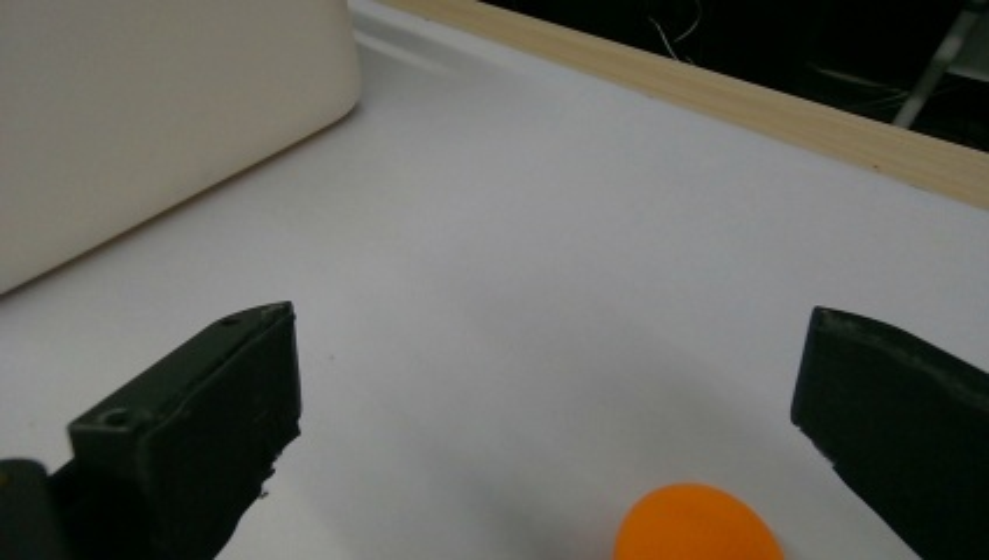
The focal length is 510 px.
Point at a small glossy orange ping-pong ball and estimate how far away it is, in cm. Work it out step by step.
Location: (689, 523)
Edges: (623, 521), (761, 521)
Size in the image = 761 - 623 = 138 px
Actual size ≈ 3.1 cm
Distance from the camera = focal length · actual size / size in the image = 510 · 3.1 / 138 = 11.5 cm
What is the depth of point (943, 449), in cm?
6.4
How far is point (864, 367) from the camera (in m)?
0.07
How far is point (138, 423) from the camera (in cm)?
4.8
